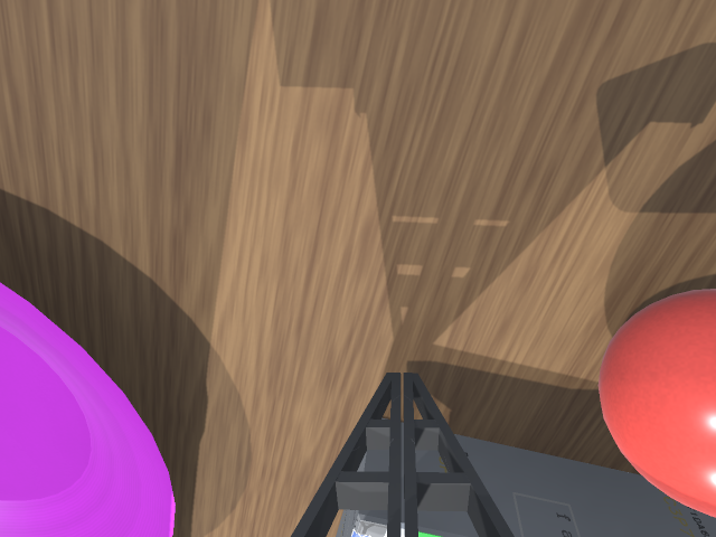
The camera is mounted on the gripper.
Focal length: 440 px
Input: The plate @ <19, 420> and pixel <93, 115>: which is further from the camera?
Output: The plate @ <19, 420>
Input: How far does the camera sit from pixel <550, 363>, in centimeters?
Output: 10.8 cm
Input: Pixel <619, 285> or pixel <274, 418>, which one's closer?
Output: Pixel <619, 285>
